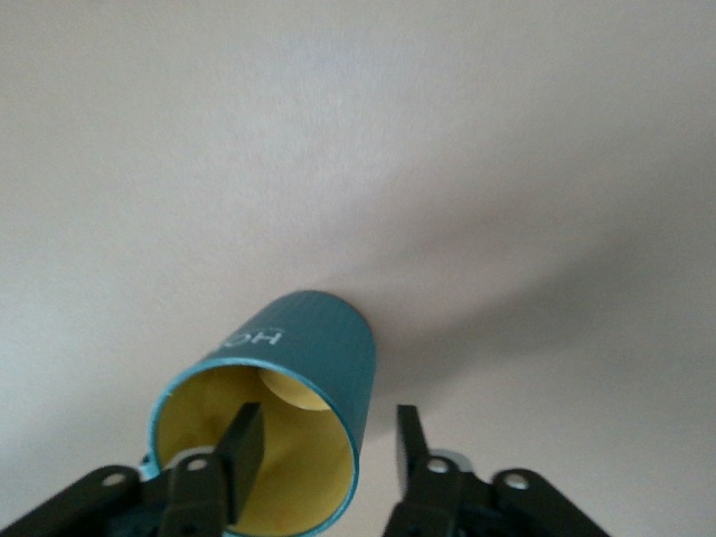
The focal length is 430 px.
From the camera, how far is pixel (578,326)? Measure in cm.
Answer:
approximately 22.9cm
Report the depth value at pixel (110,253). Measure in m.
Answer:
approximately 0.263m
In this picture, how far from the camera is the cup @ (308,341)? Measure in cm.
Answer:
approximately 18.1cm
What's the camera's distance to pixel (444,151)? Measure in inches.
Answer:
approximately 8.6in
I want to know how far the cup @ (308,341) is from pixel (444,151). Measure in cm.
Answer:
approximately 11.7cm
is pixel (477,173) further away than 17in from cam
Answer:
no
